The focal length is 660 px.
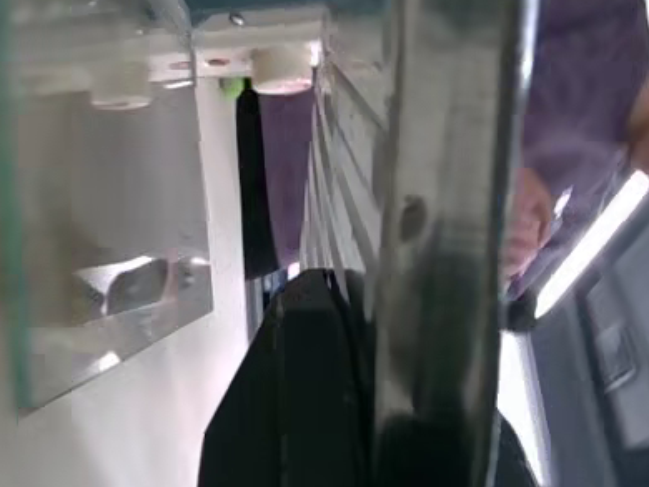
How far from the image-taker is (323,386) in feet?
0.22

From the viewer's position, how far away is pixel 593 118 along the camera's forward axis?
37.55 inches

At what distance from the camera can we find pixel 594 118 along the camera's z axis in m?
0.95

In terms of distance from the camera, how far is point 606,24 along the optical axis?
0.92m

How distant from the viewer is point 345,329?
73mm

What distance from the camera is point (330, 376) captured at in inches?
2.63
